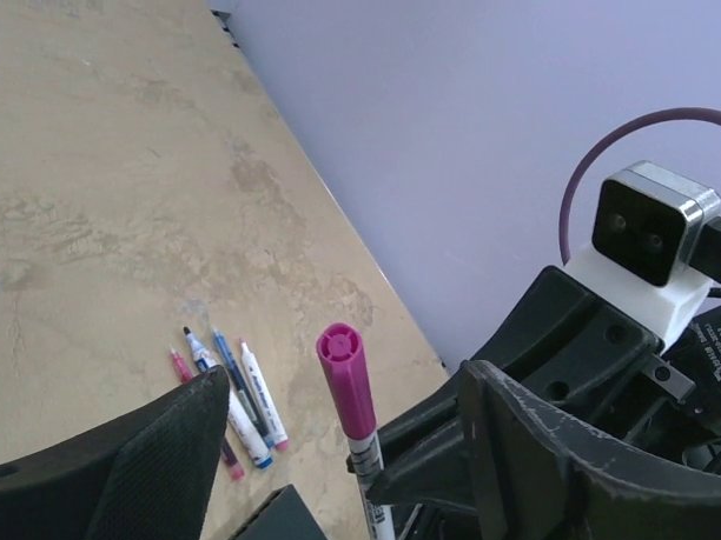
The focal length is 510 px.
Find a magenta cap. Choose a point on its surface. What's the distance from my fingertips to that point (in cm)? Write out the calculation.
Where the fingertips would meet: pixel (351, 369), depth ≈ 14.8 cm
Magenta cap: pixel (338, 346), depth ≈ 13.5 cm
Forward = object depth - fingertip depth = 13.5 - 14.8 = -1.3 cm
Right of the fingertips ≈ -0.3 cm
Down from the fingertips ≈ -0.8 cm
Distance = sqrt(forward^2 + right^2 + down^2) = sqrt((-1.3)^2 + (-0.3)^2 + (-0.8)^2) = 1.6 cm
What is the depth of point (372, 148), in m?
0.779
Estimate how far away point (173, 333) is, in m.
0.436
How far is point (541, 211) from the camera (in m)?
0.700
